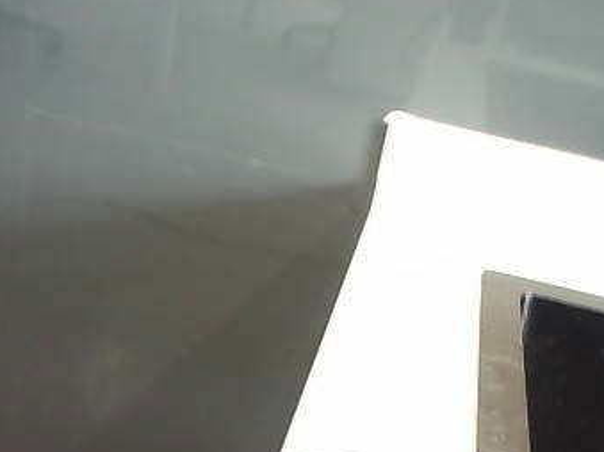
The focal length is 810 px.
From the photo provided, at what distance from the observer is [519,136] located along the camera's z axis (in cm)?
60.8

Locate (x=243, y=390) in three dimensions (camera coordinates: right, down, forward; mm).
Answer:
(-51, 147, 752)

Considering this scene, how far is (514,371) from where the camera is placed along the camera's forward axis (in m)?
0.415

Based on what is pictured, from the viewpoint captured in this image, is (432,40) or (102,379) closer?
(432,40)

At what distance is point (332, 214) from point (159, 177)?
14.5 cm

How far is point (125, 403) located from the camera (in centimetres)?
78.3

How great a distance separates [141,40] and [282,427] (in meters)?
0.365

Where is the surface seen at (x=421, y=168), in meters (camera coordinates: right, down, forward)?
(0.092, -0.045, 0.621)

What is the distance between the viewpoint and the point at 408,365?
0.410 meters

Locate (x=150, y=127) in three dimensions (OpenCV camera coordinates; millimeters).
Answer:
(-121, -80, 669)

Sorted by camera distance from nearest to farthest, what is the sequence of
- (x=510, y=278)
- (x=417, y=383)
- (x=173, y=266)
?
(x=417, y=383) → (x=510, y=278) → (x=173, y=266)

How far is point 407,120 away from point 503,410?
291 millimetres

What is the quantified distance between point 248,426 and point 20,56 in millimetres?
375

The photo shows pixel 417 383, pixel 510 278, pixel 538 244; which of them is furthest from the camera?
pixel 538 244

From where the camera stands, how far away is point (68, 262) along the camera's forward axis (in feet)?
2.412

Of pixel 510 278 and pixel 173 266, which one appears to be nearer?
pixel 510 278

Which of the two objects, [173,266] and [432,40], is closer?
[432,40]

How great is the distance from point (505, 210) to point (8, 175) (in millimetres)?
412

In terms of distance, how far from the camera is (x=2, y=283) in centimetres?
75.7

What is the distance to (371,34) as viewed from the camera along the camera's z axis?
1.971 feet

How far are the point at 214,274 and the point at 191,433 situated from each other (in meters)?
0.167

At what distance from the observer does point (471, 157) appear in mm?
608

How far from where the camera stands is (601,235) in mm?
608
